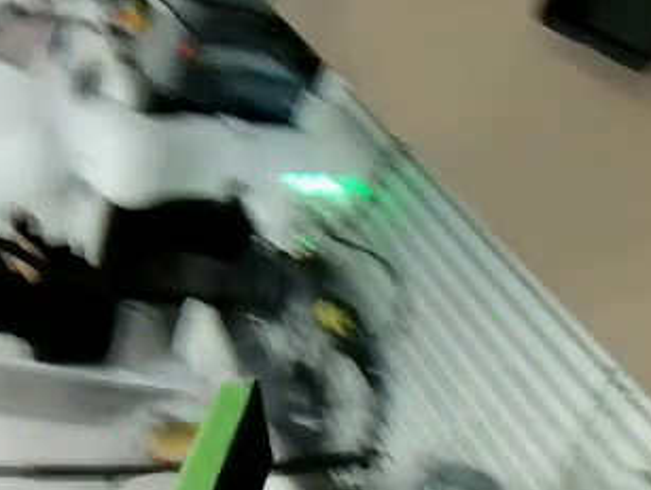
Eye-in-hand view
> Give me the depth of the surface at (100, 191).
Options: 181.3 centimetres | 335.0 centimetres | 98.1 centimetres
98.1 centimetres
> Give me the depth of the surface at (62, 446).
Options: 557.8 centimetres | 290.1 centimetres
290.1 centimetres
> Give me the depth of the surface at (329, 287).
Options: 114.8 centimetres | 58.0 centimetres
114.8 centimetres
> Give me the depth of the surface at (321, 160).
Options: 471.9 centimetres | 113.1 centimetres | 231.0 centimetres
113.1 centimetres
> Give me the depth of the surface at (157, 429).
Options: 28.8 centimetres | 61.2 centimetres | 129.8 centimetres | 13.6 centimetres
129.8 centimetres
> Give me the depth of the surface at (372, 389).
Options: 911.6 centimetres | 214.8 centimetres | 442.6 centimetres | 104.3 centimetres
104.3 centimetres
